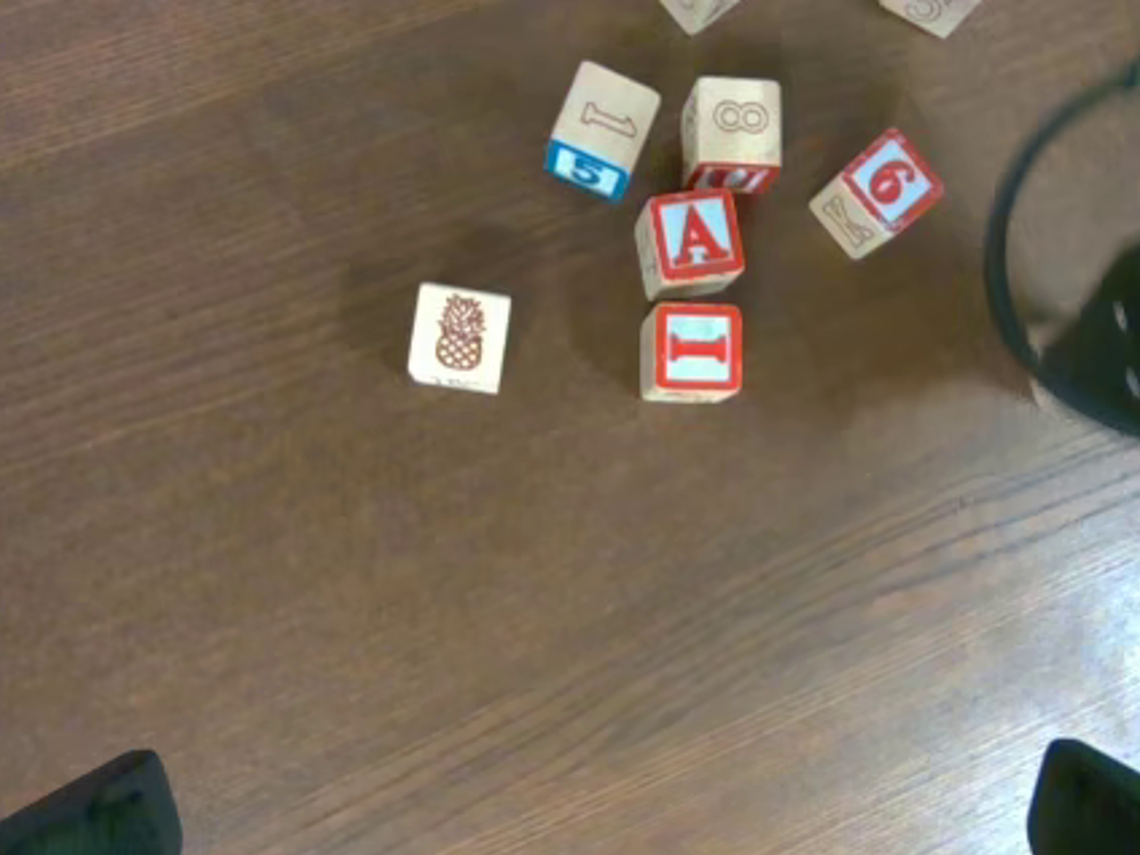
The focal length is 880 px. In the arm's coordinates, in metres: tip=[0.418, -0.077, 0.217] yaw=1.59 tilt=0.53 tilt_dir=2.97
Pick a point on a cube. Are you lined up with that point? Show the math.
Cube: pixel (611, 108)
Going straight down, the gripper lands at: (539, 614)
Offset right in the image ≈ 0.021 m
Offset up in the image ≈ 0.176 m
Image right, in the arm's axes = (cos(yaw), sin(yaw)) = (cos(1.59), sin(1.59)) = (-0.019, 1.000)
Image up, in the arm's axes = (-sin(yaw), cos(yaw)) = (-1.000, -0.019)
Move = offset right × image right + offset up × image up = 0.021 × (-0.019, 1.000) + 0.176 × (-1.000, -0.019) = (-0.176, 0.018) m
New position = tip + move = (0.418, -0.077) + (-0.176, 0.018) = (0.242, -0.059) m
Distance to move = √((-0.176)² + 0.018²) = 0.177 m
Lined up (within 0.02 m)? 0.177 ≥ 0.02, so no
